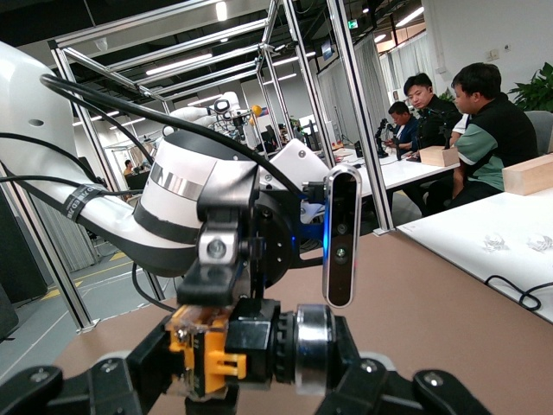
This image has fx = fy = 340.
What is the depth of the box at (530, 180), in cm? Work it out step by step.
Real span: about 11.4 cm
Edges: (525, 162), (534, 192)
Span in the image = sqrt((534 - 525)^2 + (192 - 162)^2) = 31 px
Distance from the camera = focal length * real span / span in the image = 340 * 11.4 / 31 = 125.0 cm
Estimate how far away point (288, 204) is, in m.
0.26
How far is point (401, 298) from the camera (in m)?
0.82
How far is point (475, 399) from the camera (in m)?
0.10
